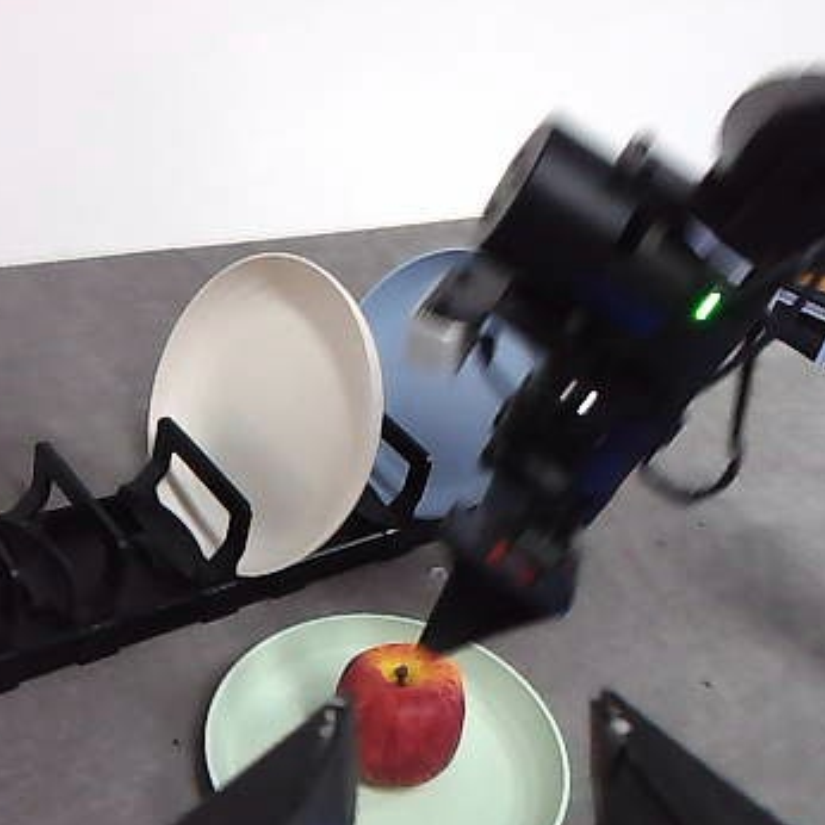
left or right from the jaws to the apple ... Left.
the apple camera distance ... 55.9 cm.
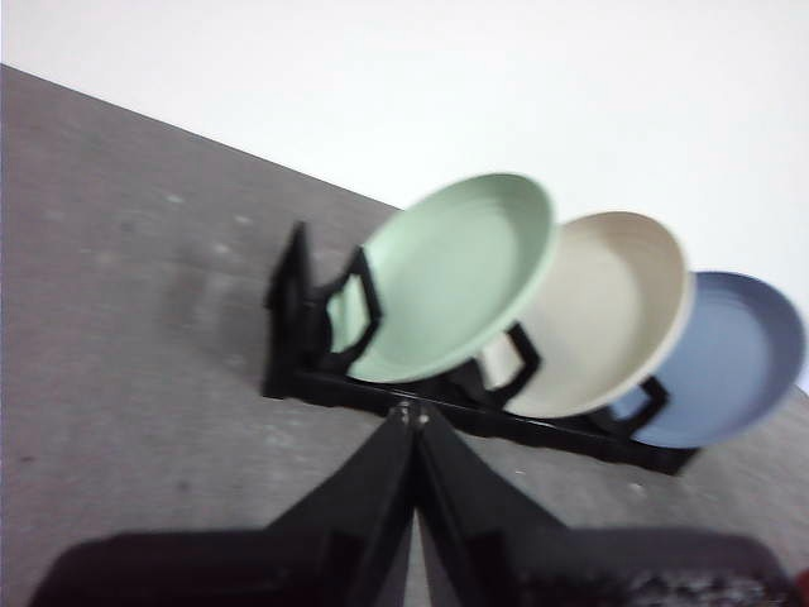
left or right from the jaws to the green plate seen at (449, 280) ... Right.
the rack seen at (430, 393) camera distance ... 44.0 cm.
